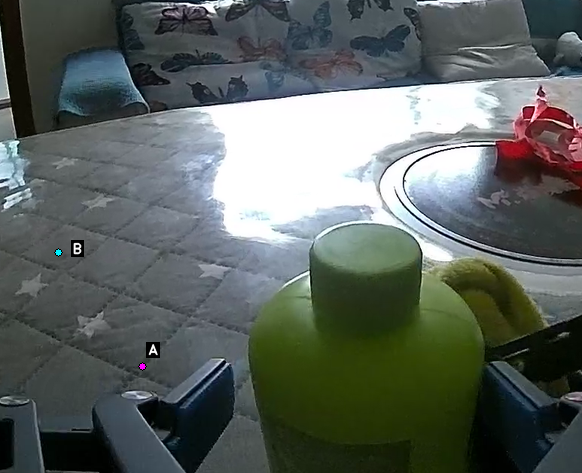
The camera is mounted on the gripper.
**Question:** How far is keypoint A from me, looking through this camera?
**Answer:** I'd say 27.1 centimetres.

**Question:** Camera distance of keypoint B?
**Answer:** Somewhere near 37.0 centimetres.

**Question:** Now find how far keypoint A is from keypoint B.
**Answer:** About 14.3 centimetres.

